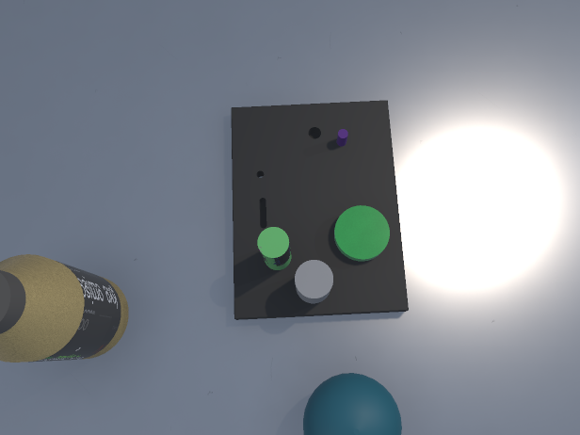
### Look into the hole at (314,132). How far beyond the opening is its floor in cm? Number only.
1

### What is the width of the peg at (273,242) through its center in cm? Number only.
2

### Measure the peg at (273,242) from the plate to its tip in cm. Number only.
5

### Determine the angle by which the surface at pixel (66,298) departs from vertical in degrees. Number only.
30

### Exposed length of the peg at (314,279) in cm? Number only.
3

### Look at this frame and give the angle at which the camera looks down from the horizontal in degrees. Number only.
76

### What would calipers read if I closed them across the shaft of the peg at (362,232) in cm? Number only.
4

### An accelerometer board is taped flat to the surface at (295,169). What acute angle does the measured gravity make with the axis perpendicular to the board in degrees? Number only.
0

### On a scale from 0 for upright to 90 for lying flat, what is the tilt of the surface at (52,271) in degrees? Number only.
30

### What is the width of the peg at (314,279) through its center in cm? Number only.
2

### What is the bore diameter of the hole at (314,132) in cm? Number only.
1

